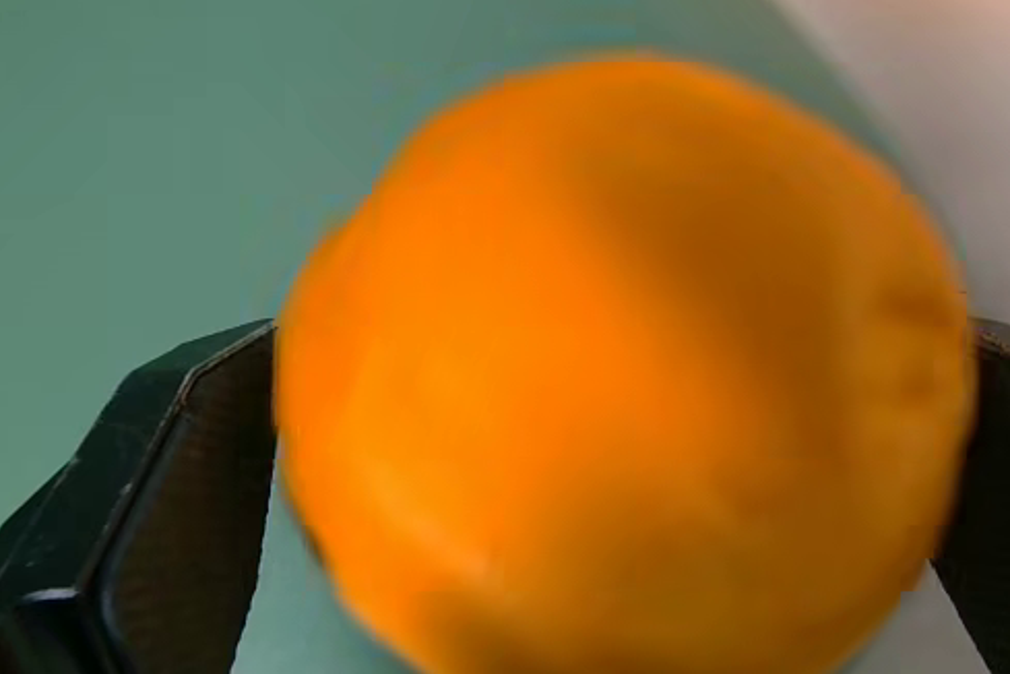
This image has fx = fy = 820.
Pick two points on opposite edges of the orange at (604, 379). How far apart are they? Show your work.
Actual size ≈ 5.8 cm
Opposite edges: (377, 182), (883, 621)
Size in the image = √((883 − 377)² + (621 − 182)²) = 670 px
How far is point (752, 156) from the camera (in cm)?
7.0
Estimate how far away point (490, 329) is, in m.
0.064
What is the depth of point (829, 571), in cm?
6.2
